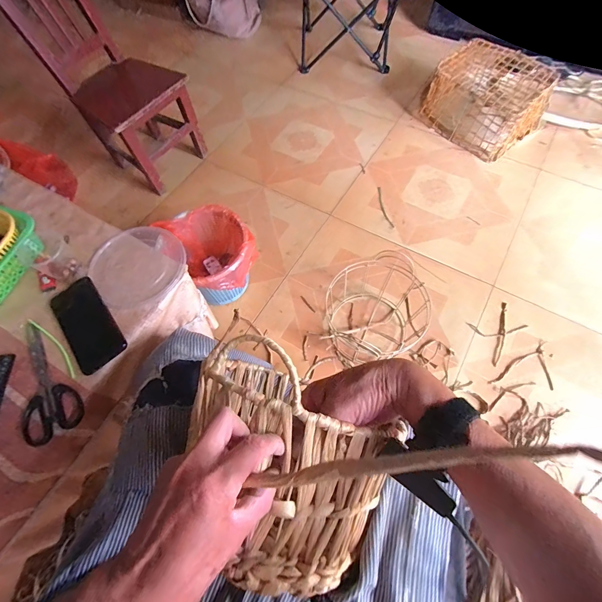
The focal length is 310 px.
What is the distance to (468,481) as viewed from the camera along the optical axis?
238 millimetres

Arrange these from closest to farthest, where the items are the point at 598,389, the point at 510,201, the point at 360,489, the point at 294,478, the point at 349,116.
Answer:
the point at 294,478
the point at 360,489
the point at 598,389
the point at 510,201
the point at 349,116

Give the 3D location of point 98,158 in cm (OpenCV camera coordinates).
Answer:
(-83.5, -58.5, 128.4)

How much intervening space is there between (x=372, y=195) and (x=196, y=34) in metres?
1.375

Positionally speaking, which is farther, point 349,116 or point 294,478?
point 349,116

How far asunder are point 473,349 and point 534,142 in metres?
0.945

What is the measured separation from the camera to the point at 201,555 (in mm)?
217

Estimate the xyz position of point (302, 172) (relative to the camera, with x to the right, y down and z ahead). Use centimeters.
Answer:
(0.5, -51.2, 124.0)

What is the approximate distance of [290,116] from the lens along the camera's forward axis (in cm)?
137.3

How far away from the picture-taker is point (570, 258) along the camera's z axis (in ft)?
3.256

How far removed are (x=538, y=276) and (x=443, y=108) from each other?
753mm

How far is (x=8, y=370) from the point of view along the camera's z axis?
1.553 ft

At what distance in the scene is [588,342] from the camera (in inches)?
36.30

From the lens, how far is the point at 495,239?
41.39 inches

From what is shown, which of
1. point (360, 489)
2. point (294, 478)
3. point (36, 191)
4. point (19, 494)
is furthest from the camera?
point (36, 191)

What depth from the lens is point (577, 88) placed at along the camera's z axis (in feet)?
4.583

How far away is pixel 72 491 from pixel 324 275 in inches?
31.33

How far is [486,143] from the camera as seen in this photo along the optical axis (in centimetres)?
118.2

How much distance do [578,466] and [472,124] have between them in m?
1.163

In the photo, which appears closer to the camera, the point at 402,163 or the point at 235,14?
the point at 402,163

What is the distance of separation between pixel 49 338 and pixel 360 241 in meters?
0.876

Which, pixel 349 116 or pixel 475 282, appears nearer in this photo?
pixel 475 282

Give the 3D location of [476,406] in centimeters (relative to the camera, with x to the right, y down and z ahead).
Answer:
(47.6, 28.5, 84.7)
